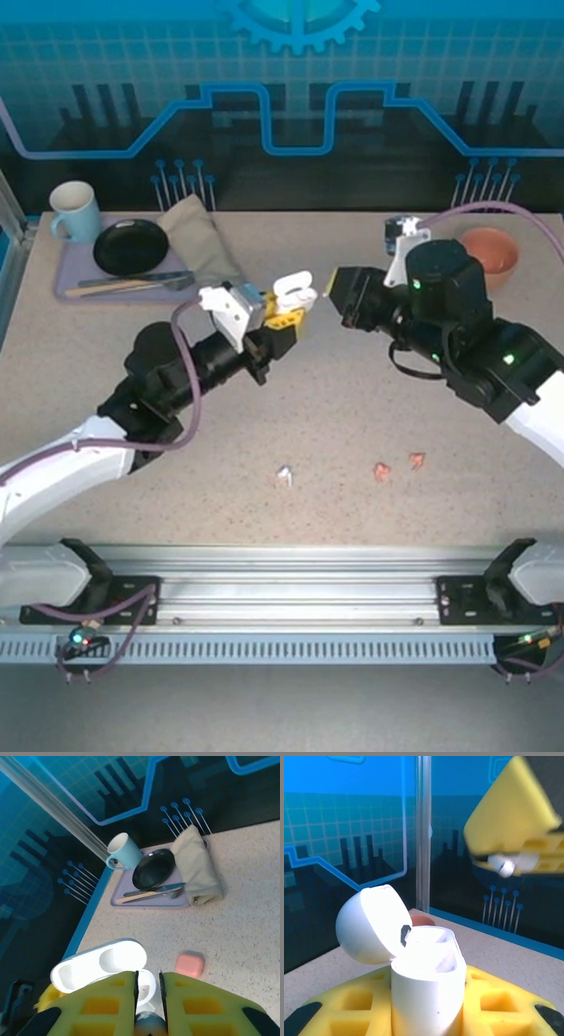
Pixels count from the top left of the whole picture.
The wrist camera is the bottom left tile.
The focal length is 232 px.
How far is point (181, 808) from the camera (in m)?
0.62
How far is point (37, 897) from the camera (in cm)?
73.0
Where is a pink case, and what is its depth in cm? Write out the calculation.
Location: (189, 963)
Edges: (176, 961), (203, 968)
Size in pixels = sqrt((203 - 176)^2 + (968 - 961)^2) = 28 px
Real size ≈ 5.8 cm
Distance = focal length * real size / size in pixels = 232 * 5.8 / 28 = 48.1 cm
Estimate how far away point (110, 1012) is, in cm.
7.2
